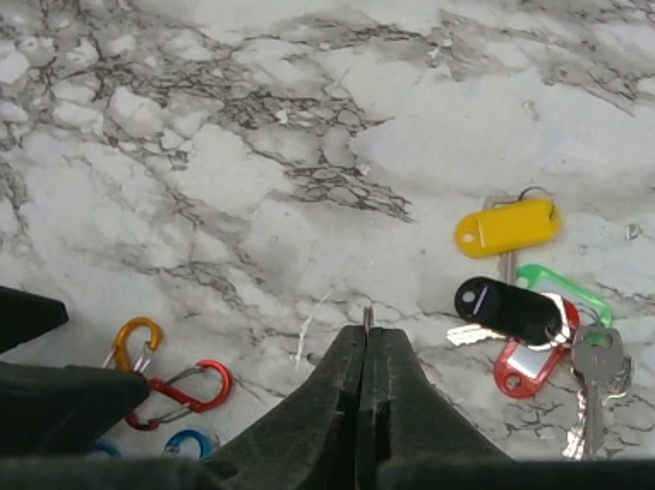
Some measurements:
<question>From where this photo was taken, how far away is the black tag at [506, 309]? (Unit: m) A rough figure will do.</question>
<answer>Somewhere near 0.30 meters.</answer>
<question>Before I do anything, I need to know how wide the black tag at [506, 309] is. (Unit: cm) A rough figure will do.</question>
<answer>roughly 2 centimeters</answer>
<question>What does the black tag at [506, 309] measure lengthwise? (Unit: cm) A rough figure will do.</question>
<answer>It measures roughly 5 centimeters.</answer>
